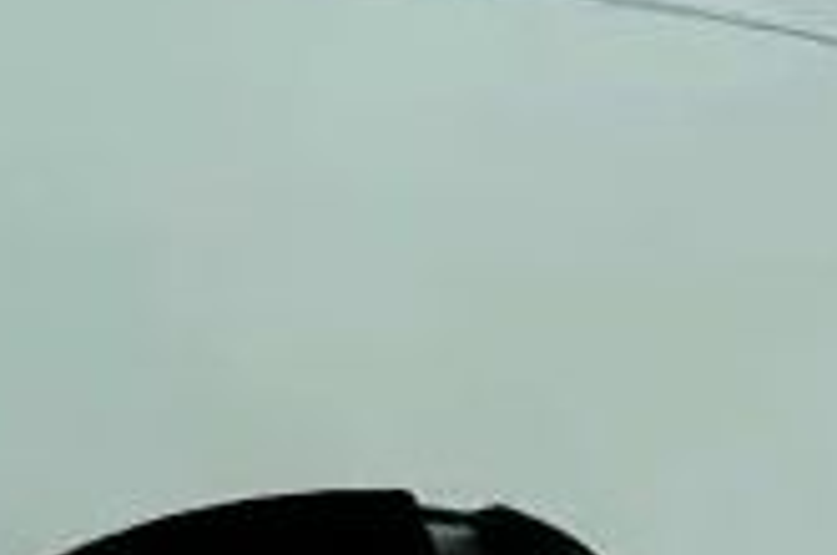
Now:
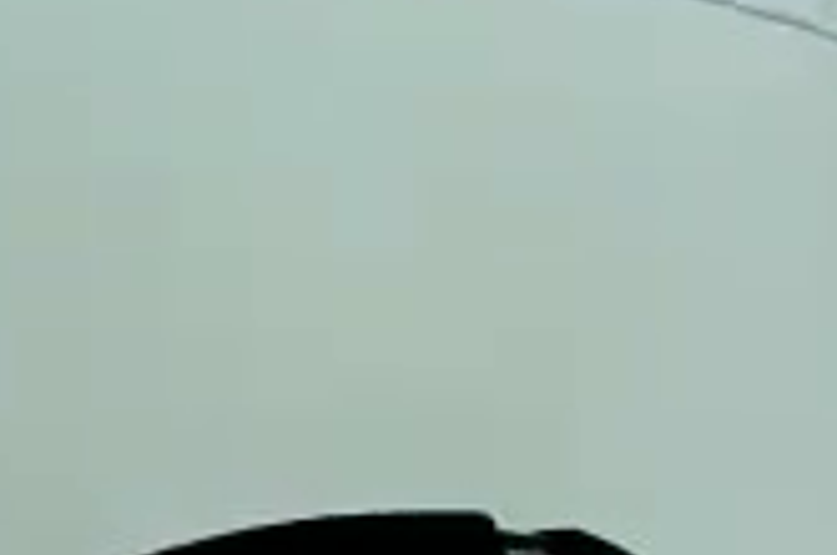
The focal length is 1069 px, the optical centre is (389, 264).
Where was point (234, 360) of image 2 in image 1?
[214, 391]
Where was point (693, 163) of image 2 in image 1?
[669, 170]
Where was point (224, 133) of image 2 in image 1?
[198, 175]
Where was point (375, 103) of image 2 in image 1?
[347, 135]
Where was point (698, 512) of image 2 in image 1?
[685, 508]
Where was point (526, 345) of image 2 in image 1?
[505, 358]
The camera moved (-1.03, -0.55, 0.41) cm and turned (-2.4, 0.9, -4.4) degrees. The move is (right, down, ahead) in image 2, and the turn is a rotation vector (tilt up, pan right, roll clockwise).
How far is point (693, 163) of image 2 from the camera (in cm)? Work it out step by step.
In image 1: (669, 170)
Lens distortion: too large to triangulate
Depth ≈ 34.8 cm
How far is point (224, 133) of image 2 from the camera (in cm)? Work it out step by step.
In image 1: (198, 175)
Lens distortion: small
Without the rotation = (198, 175) rotated by (2.4, -0.9, 4.4) degrees = (189, 114)
Disparity in x = 189 - 224 = -35 px
Pixels from centre = 189 - 389 = -200 px
Depth = (focal length · move right - pixels from centre · move ahead) / disparity = (1069 · (-1.03) - (-200) · 0.41) / (-35) = (-1101.07 - (-82)) / (-35) = -1019.07 / (-35) = 29.1 cm
